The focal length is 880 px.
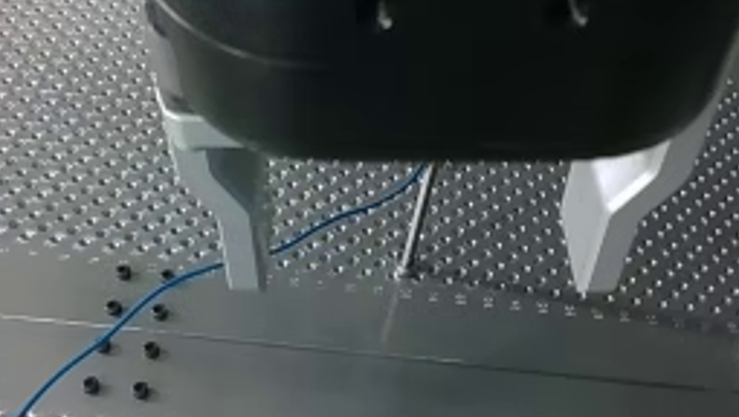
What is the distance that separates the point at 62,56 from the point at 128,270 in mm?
246

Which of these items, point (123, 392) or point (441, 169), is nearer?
point (123, 392)

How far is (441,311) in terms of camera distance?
61.9 cm

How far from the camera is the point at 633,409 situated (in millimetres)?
584

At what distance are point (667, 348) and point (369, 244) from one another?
0.735 feet

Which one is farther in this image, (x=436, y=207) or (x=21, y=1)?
(x=21, y=1)

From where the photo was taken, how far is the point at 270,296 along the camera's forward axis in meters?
0.61

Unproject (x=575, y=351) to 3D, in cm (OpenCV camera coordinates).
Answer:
(14.3, 10.0, 61.1)

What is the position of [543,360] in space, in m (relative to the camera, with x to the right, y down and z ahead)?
(0.119, 0.104, 0.602)

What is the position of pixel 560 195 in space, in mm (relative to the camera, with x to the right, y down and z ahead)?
(154, -10, 714)

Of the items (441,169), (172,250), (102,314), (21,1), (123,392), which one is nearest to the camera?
(123,392)

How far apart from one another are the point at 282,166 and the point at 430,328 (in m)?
0.18

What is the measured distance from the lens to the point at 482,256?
0.66 meters

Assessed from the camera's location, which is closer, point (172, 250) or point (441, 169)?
point (172, 250)

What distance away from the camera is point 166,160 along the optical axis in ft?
2.25

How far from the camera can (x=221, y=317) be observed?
23.23 inches

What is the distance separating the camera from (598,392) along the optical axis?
591 mm

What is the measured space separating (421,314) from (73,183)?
0.904 feet

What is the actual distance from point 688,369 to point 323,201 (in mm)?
289

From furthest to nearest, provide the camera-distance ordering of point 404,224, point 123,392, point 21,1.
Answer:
point 21,1 > point 404,224 > point 123,392

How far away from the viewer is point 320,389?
56.3cm

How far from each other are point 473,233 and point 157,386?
26.4cm

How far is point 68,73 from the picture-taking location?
737mm
